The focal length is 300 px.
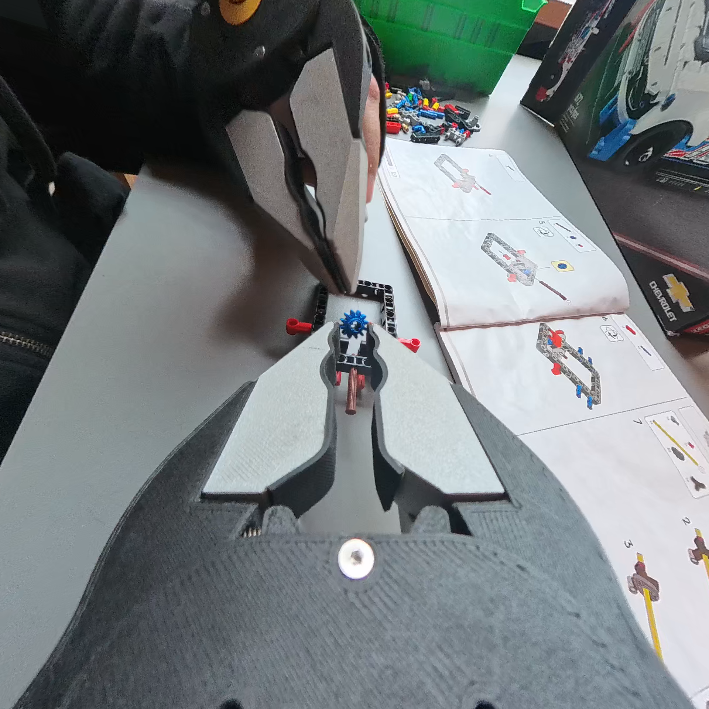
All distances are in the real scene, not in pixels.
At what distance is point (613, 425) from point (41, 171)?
1.373 ft

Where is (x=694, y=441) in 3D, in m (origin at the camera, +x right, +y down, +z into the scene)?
(0.246, 0.063, 0.215)

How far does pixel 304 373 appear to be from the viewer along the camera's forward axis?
0.10 meters

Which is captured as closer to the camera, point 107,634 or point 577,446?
point 107,634

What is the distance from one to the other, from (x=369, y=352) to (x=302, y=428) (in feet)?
0.18

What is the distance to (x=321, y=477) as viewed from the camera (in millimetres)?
71

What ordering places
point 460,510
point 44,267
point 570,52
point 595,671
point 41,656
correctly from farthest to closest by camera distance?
point 570,52
point 44,267
point 41,656
point 460,510
point 595,671

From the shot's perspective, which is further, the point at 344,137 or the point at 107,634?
the point at 344,137

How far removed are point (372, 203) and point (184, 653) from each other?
31.5cm

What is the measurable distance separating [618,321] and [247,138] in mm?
317

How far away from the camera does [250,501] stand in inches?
2.48

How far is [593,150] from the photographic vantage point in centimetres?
37.9

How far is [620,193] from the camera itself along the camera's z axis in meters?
0.34

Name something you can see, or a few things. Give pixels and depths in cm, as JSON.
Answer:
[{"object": "green bin", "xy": [441, 46], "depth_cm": 40.7}, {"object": "small blue gear", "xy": [353, 323], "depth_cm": 15.3}, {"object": "open instruction booklet", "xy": [518, 268], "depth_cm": 26.9}, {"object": "dark red axle", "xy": [351, 391], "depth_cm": 16.1}]

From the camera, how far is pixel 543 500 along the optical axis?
6.3 centimetres

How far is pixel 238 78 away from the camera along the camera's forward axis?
14.2 cm

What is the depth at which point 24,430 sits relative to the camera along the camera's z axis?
5.94 inches

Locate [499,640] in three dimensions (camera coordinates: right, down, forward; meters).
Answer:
(0.020, 0.040, 0.041)
